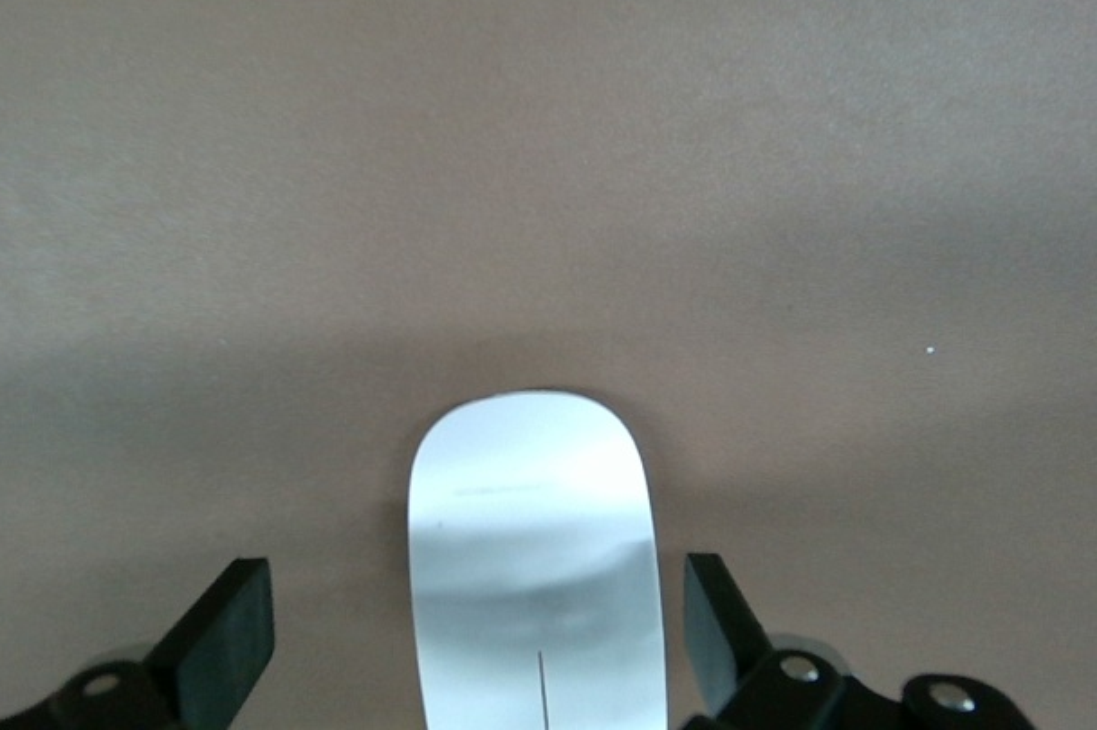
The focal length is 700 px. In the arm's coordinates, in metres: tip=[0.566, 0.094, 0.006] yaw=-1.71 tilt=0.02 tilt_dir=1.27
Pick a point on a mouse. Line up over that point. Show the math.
Mouse: at (531, 534)
Spot straight below the gripper: (482, 560)
Gap right in the image ≈ 0.012 m
Gap up in the image ≈ 0.007 m
Image right, in the arm's axes = (cos(yaw), sin(yaw)) = (cos(-1.71), sin(-1.71)) = (-0.139, -0.990)
Image up, in the arm's axes = (-sin(yaw), cos(yaw)) = (0.990, -0.139)
Move = gap right × image right + gap up × image up = 0.012 × (-0.139, -0.990) + 0.007 × (0.990, -0.139) = (0.005, -0.013) m
Target = tip + move = (0.566, 0.094) + (0.005, -0.013) = (0.571, 0.081) m
Distance to move = √(0.005² + (-0.013)²) = 0.014 m
Lined up before the move (within 0.02 m)? 0.014 < 0.02, so yes
